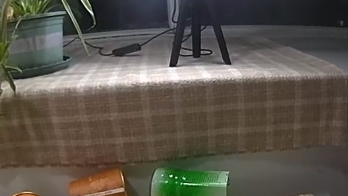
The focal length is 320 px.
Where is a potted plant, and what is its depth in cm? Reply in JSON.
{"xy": [36, 36], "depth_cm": 55.7}
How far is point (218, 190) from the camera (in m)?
0.445
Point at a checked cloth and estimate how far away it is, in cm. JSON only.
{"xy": [116, 109], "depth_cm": 47.4}
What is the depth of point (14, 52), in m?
0.555
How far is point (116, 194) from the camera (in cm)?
46.1
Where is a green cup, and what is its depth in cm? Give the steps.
Location: (191, 189)
Edges: (150, 187), (227, 193)
Apparent span = √((227 - 150)² + (193 - 187)²) = 77 px
True span ≈ 11.4 cm
Depth = focal length · true span / apparent span = 320 · 11.4 / 77 = 47.4 cm
